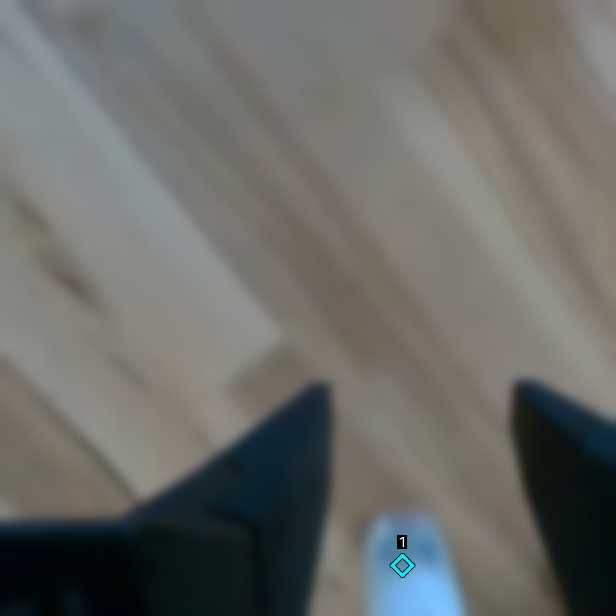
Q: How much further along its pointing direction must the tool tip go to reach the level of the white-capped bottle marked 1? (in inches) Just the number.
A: 2.3
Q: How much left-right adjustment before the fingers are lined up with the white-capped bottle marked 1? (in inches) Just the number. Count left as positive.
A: 0.1
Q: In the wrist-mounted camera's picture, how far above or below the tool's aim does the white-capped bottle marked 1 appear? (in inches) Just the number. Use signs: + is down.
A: 3.9
